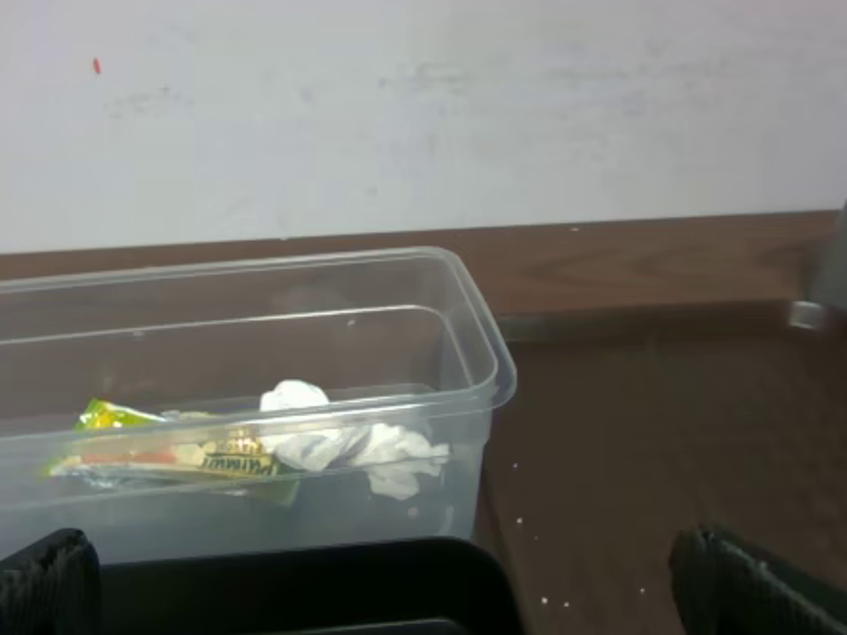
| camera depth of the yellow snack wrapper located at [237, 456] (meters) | 0.226 |
